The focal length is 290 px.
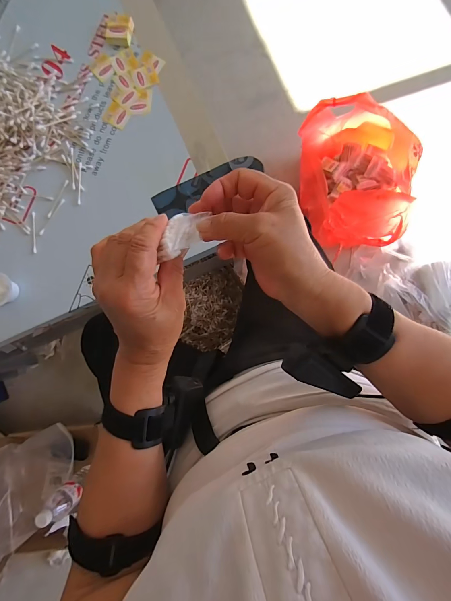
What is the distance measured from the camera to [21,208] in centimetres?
50.1

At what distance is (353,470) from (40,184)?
599 millimetres

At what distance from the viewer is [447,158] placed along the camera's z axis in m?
1.180

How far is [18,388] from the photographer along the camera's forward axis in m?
0.925

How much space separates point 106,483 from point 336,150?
1.001 m

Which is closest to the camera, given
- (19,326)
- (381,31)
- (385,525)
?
(385,525)

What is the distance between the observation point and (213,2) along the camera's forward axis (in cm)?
101.4

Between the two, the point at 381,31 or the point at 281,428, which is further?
the point at 381,31

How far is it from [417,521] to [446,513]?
16 mm

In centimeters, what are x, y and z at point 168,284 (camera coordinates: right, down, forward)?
(-4.8, -1.4, 24.9)

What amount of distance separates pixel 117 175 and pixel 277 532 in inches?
20.92

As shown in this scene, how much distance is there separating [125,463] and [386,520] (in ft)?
0.665

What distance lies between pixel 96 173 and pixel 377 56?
3.789 feet

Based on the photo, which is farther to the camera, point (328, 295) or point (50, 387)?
point (50, 387)

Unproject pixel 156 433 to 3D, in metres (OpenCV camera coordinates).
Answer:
(-0.064, 0.122, 0.267)

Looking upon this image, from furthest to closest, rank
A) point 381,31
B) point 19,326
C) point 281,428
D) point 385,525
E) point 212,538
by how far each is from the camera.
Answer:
1. point 381,31
2. point 19,326
3. point 281,428
4. point 212,538
5. point 385,525

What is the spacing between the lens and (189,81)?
525mm

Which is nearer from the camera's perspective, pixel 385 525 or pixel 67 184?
pixel 385 525

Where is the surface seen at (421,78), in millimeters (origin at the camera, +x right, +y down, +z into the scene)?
(695, -786, 1033)

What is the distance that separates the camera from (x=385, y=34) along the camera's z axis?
101.5cm

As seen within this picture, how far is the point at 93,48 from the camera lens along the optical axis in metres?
0.526

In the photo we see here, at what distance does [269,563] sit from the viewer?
14.2 cm

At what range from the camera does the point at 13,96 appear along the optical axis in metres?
0.495
